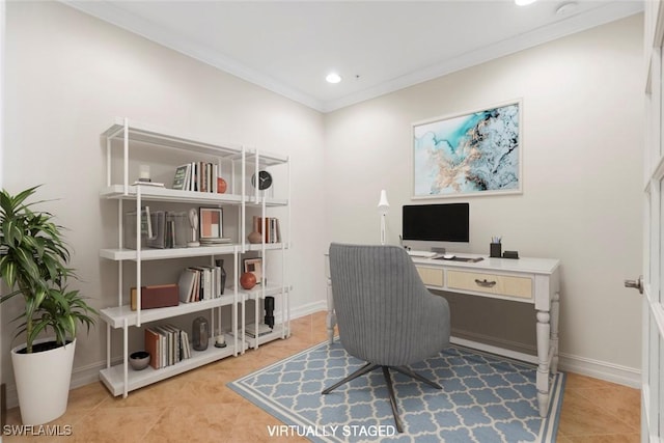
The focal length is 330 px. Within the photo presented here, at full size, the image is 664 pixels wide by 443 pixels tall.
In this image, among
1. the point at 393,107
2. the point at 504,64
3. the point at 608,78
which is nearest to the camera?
the point at 608,78

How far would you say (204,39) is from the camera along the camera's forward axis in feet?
8.77

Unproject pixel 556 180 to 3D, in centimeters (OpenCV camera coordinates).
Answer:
(165, -30, 243)

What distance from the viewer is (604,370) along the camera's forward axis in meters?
2.24

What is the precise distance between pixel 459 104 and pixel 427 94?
1.10 ft

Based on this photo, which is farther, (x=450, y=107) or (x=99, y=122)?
(x=450, y=107)

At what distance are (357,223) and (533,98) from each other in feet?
6.43

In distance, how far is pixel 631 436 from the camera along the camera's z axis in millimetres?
1636

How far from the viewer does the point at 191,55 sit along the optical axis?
2758mm

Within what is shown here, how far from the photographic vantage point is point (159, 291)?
7.43 ft

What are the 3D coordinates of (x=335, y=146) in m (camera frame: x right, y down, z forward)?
(0.04, -0.87, 3.88)

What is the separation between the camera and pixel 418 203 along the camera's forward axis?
319 centimetres

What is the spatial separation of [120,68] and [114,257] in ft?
4.49

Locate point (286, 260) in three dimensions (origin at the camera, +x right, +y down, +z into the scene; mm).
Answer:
(-485, 424, 3566)

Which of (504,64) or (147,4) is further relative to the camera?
(504,64)

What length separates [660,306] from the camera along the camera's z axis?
2.39 ft

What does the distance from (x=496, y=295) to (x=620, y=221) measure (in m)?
1.02

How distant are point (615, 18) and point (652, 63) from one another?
6.62 feet

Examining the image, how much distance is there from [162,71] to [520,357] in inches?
138

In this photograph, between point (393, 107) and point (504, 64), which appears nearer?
point (504, 64)

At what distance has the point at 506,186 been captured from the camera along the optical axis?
2645mm

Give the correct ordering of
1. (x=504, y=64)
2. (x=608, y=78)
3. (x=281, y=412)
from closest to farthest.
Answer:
(x=281, y=412) → (x=608, y=78) → (x=504, y=64)

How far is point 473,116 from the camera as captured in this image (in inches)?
111
